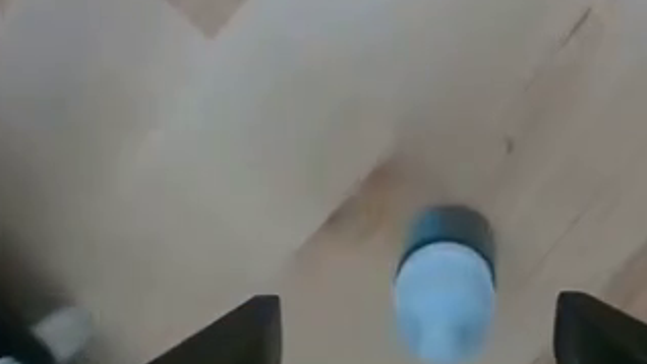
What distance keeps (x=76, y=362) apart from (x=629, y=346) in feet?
0.486

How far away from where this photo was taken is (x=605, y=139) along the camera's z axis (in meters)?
0.131

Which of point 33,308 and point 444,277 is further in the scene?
point 33,308

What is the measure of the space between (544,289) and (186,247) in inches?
3.36

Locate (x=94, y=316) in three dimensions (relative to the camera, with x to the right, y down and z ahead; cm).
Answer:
(-6.0, 3.5, 17.5)

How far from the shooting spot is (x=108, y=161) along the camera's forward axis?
162mm

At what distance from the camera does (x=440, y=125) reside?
0.139 m

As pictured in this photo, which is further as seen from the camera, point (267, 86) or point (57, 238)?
point (57, 238)

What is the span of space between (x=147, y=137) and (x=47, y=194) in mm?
33

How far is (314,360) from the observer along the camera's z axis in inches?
6.40

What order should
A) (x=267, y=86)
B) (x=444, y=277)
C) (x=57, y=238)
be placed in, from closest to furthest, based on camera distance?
(x=444, y=277) < (x=267, y=86) < (x=57, y=238)

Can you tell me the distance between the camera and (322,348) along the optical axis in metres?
0.161

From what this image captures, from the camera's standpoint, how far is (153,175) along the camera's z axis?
0.160 metres

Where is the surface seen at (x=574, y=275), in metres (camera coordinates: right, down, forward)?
(0.055, 0.020, 0.140)

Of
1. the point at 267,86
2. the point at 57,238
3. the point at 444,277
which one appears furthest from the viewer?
the point at 57,238

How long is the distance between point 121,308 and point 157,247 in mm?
21

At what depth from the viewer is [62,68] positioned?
0.520ft

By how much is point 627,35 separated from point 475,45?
2.9 centimetres

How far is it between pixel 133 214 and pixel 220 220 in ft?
0.075

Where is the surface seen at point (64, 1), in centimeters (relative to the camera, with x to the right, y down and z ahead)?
(-5.8, -4.1, 15.4)

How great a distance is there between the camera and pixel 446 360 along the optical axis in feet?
0.402

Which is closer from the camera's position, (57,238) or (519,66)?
(519,66)

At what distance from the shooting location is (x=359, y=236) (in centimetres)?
15.1
